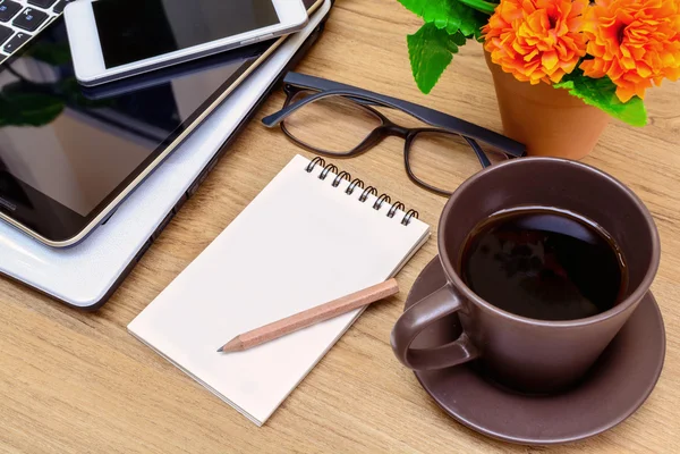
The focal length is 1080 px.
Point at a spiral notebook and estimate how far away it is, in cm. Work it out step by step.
Pixel: (278, 283)
Opposite edges: (183, 369), (384, 194)
Size in pixels = √((384 − 183)² + (369 − 194)²) = 267 px
Real size ≈ 13.9 cm
Distance from the camera = focal length × real size / size in pixels = 1080 × 13.9 / 267 = 56.2 cm
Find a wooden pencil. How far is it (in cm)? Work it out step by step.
Pixel: (311, 318)
Opposite edges: (218, 350), (397, 284)
Size in pixels = √((397 − 218)² + (350 − 284)²) = 191 px
Real size ≈ 9.6 cm
Distance from the camera = focal length × real size / size in pixels = 1080 × 9.6 / 191 = 54.3 cm
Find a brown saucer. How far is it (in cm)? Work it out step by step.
Pixel: (551, 411)
Opposite edges: (417, 377), (655, 384)
Size in pixels = √((655 − 417)² + (384 − 377)²) = 238 px
Real size ≈ 11.0 cm
Distance from the camera = focal length × real size / size in pixels = 1080 × 11.0 / 238 = 49.9 cm
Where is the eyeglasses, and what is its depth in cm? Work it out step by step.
Pixel: (368, 125)
Opposite edges: (285, 104), (523, 154)
Size in pixels = √((523 − 285)² + (154 − 104)²) = 243 px
Real size ≈ 14.1 cm
Distance from the camera = focal length × real size / size in pixels = 1080 × 14.1 / 243 = 62.7 cm
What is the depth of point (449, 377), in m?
0.511
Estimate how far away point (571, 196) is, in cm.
51.2
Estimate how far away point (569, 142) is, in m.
0.581
